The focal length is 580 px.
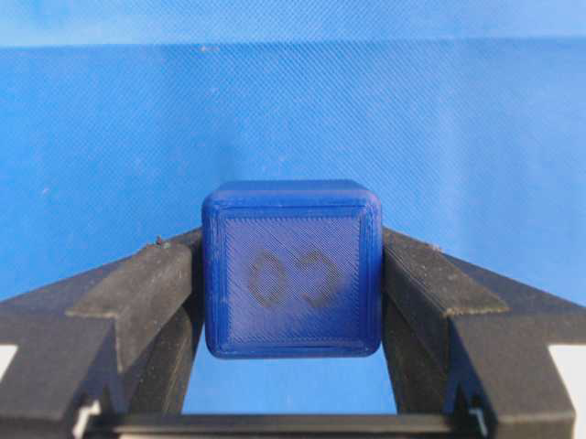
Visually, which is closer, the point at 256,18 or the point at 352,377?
the point at 256,18

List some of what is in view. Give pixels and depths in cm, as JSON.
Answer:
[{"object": "blue block", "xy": [291, 270], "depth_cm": 12.4}]

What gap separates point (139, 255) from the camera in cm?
13.0

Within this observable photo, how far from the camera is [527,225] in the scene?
0.226 meters

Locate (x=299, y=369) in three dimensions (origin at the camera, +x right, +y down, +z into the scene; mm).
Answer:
(7, 60, 229)

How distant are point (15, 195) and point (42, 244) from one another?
0.021 m

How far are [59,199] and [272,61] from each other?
0.308ft

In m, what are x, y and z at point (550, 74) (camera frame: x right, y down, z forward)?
(0.100, -0.053, 0.217)

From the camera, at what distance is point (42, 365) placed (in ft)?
0.265

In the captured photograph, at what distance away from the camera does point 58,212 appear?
0.217 metres

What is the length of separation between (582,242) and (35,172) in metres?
0.211

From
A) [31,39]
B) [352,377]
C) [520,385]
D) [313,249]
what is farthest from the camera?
[352,377]

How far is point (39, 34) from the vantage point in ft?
0.679

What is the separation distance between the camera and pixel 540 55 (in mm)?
215

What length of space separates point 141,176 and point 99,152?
18 millimetres

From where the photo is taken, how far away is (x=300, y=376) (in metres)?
0.229

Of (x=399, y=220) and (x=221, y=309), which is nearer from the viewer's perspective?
(x=221, y=309)

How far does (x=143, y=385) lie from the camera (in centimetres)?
12.3
